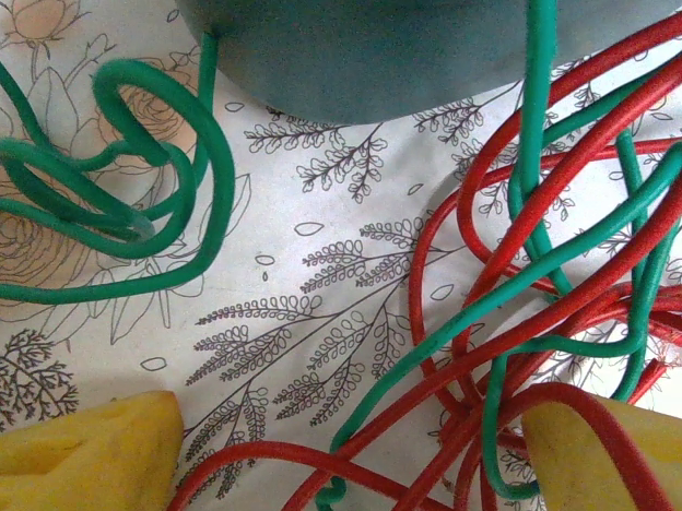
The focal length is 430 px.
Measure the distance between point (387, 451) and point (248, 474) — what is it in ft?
0.105

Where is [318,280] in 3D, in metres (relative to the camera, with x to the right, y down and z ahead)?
(-0.005, 0.006, 0.104)

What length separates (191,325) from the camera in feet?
0.325

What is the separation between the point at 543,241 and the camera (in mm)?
78

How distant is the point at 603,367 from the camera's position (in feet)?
0.353

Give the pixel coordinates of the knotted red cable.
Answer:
(560,159)

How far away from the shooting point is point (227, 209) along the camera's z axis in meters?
0.062

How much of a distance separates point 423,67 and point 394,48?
1.1 cm

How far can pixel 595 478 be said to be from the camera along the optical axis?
0.067 meters

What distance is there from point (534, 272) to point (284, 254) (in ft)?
0.184

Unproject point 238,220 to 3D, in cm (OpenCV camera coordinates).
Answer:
(-2.5, -0.9, 10.4)

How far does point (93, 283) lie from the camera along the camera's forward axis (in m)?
0.098

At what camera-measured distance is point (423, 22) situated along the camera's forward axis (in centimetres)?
5.6

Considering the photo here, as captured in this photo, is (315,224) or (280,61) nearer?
(280,61)

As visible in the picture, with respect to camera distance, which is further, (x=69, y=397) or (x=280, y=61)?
(x=69, y=397)

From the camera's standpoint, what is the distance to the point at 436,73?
77 mm

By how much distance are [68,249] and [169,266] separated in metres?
0.024
